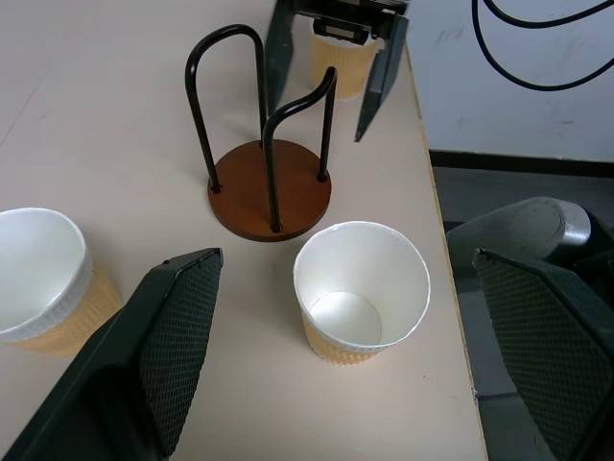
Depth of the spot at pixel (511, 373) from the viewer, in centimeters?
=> I'd say 8.5 cm.
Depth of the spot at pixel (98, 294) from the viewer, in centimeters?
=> I'd say 22.7 cm.
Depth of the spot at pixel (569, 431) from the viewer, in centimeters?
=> I'd say 6.6 cm.
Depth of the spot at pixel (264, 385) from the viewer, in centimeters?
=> I'd say 25.7 cm.
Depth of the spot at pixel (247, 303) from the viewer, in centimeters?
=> I'd say 28.5 cm.
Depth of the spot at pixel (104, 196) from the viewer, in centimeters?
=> I'd say 32.3 cm.
